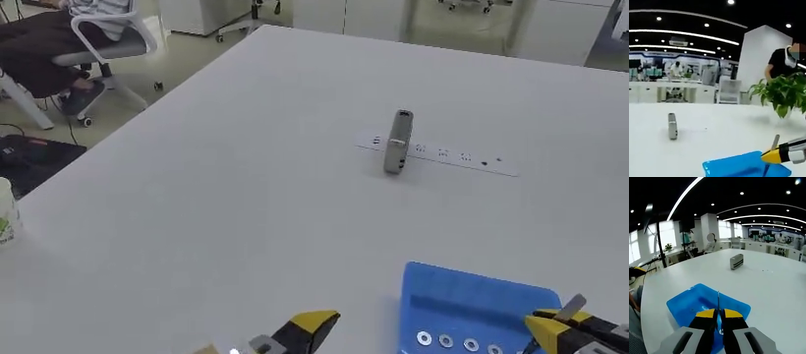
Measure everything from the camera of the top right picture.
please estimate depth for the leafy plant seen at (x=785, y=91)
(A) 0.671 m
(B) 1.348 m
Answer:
A
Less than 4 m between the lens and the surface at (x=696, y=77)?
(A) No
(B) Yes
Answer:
A
